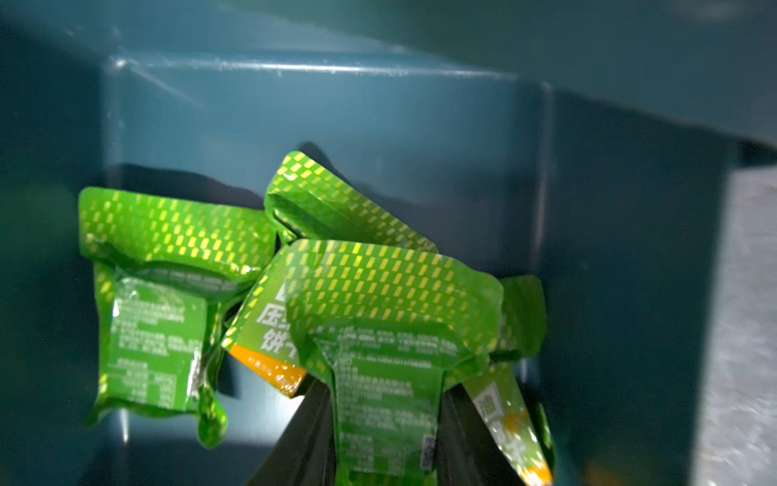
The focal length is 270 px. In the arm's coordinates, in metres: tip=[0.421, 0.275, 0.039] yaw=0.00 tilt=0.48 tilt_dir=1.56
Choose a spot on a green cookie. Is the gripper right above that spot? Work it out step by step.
Green cookie: pixel (386, 337)
Spot straight below the gripper: (384, 390)
Offset right in the image ≈ 0.001 m
Offset up in the image ≈ 0.024 m
Image right, in the arm's axes = (cos(yaw), sin(yaw)) = (cos(0.00), sin(0.00)) = (1.000, 0.000)
Image up, in the arm's axes = (-sin(yaw), cos(yaw)) = (0.000, 1.000)
Move = offset right · image right + offset up · image up = 0.001 · (1.000, 0.000) + 0.024 · (0.000, 1.000) = (0.001, 0.024) m
New position = tip + move = (0.421, 0.275) + (0.001, 0.024) = (0.422, 0.299) m
Distance to move = √(0.001² + 0.024²) = 0.024 m
Lined up (within 0.02 m)? 0.024 ≥ 0.02, so no
